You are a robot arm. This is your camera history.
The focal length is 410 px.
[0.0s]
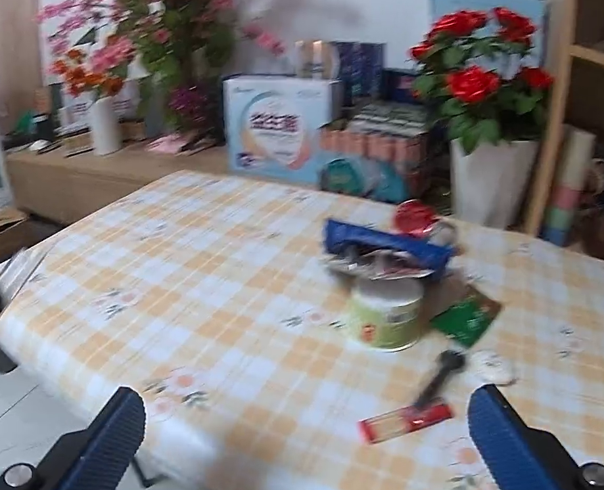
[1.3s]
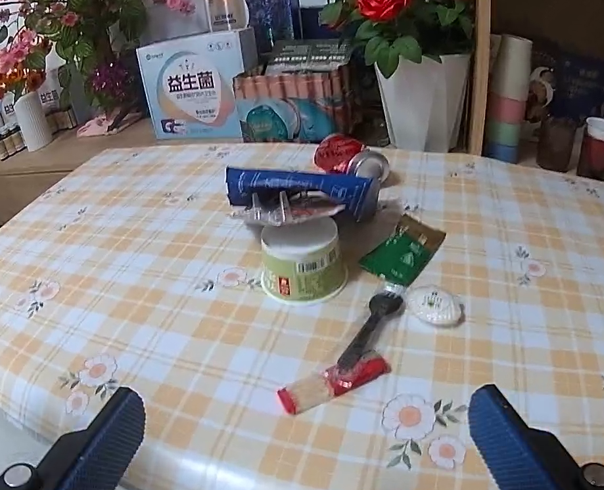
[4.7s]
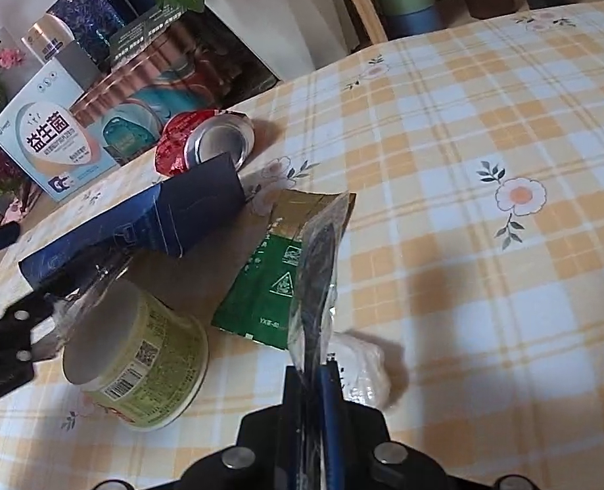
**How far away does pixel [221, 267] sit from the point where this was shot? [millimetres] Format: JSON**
{"answer_mm": 282}

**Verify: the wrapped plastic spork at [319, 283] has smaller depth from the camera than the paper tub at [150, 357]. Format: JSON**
{"answer": true}

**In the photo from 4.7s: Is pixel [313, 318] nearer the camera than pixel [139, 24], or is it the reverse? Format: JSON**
{"answer": "pixel [313, 318]"}

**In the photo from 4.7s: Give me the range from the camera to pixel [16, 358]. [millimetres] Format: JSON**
{"answer_mm": 166}

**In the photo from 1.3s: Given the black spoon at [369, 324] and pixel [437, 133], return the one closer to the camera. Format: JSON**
{"answer": "black spoon at [369, 324]"}

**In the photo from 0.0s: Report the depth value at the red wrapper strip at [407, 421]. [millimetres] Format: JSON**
{"answer_mm": 317}

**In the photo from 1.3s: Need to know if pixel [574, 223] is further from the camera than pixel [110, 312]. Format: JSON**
{"answer": true}

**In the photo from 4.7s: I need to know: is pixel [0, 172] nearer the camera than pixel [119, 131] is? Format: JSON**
{"answer": false}

